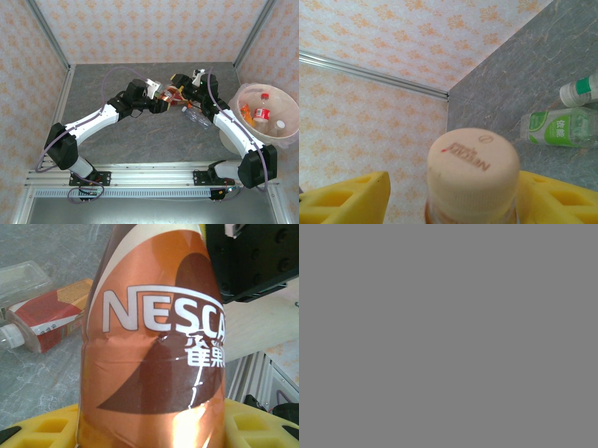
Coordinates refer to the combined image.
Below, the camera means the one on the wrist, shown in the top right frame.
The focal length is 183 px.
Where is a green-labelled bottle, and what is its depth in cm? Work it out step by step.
Pixel: (560, 128)
Edge pixels: (559, 110), (559, 145)
Size in pixels = 145 - 110 = 35 px
Real size ~ 5.5 cm
Depth = focal length * real size / size in pixels = 183 * 5.5 / 35 = 28.8 cm
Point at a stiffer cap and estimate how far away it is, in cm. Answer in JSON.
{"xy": [473, 163], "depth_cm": 6.1}
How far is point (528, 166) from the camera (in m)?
0.38
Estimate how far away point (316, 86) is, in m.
0.70
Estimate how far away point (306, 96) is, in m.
0.68
